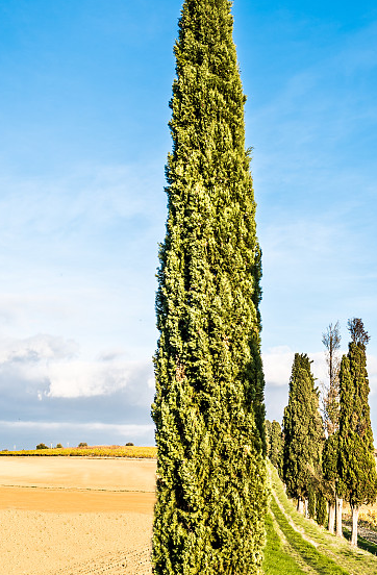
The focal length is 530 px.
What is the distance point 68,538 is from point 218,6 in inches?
825

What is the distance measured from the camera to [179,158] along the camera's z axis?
9021 mm

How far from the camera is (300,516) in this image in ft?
114

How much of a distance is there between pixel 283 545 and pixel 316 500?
16378 mm

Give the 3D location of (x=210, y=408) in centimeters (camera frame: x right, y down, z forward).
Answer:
(34, 184, 793)

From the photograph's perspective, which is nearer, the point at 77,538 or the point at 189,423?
the point at 189,423

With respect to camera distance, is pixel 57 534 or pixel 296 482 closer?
pixel 57 534

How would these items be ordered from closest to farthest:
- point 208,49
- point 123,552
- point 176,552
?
point 176,552, point 208,49, point 123,552

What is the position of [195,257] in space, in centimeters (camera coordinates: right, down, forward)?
(11, -46, 842)

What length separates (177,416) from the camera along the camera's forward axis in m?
8.05

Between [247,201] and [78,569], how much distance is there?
1269cm

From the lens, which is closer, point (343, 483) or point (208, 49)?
point (208, 49)

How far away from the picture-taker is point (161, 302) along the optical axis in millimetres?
8687

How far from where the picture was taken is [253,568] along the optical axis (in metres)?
7.68

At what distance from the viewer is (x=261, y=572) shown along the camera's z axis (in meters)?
7.87

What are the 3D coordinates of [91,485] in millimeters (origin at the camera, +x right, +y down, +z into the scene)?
(-9321, 19029, 49975)

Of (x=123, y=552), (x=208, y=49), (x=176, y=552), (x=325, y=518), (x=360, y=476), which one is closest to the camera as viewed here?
(x=176, y=552)

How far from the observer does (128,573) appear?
48.4ft

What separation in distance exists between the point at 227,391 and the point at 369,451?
17.4 m

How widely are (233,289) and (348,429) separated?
56.8ft

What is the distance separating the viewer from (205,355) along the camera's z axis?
810 centimetres

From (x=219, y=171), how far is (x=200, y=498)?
522cm

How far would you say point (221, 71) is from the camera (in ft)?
31.1
